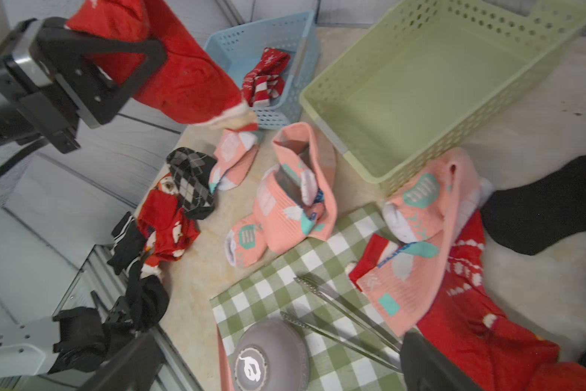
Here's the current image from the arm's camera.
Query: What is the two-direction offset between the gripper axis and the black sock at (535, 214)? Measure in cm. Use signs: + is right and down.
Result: (29.2, 5.9)
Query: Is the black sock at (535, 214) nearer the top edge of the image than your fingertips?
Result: yes
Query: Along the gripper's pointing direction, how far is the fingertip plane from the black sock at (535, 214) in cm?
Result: 19.0
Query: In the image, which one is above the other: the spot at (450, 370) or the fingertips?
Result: the fingertips
